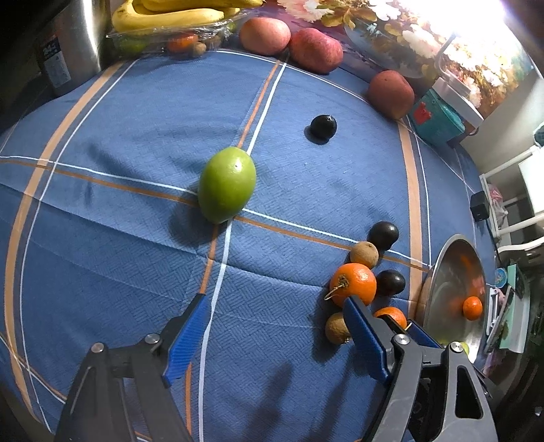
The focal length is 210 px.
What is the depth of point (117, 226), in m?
0.122
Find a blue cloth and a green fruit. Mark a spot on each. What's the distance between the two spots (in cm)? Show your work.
Blue cloth: at (116, 243), depth ~ 12.0 cm
Green fruit: at (229, 175), depth ~ 12.1 cm
Difference across the image ~ 9.7 cm
Depth difference = 12.1 - 12.0 = 0.1 cm
Distance = sqrt(difference across the image**2 + depth difference**2) = sqrt(9.7**2 + 0.1**2) = 9.7 cm
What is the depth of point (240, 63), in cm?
19.1
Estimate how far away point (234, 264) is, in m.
0.142
